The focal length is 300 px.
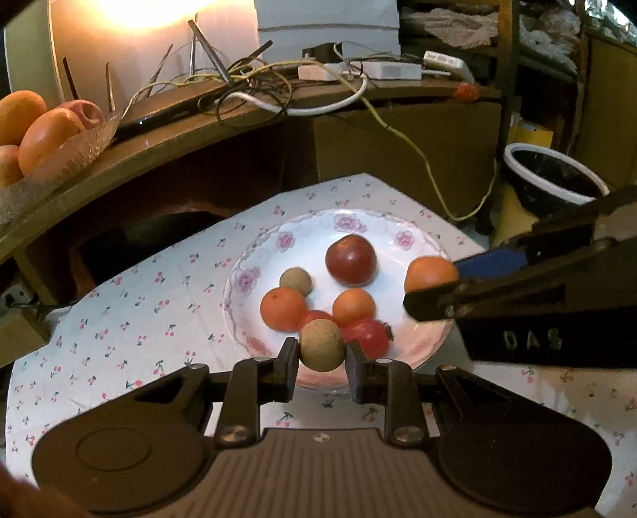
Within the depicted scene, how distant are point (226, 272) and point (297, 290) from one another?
10.3 cm

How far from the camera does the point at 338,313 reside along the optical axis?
211 millimetres

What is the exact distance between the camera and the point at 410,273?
6.44 inches

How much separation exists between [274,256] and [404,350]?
0.474 ft

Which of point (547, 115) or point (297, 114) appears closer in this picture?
point (297, 114)

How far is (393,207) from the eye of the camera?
1.121ft

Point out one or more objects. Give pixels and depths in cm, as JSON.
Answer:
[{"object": "brown longan", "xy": [321, 345], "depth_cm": 14.6}]

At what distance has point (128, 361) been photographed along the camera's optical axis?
223mm

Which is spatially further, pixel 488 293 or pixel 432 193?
pixel 432 193

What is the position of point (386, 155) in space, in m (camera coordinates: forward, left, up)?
(0.409, -0.097, 0.179)

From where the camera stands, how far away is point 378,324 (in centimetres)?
19.5

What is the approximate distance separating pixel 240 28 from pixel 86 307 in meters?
0.633

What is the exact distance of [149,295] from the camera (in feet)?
0.915

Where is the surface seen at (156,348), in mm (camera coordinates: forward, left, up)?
(233, 149, -65)

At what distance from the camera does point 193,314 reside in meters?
0.258

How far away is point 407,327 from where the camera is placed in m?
0.221

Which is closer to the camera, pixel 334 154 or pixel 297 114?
pixel 297 114
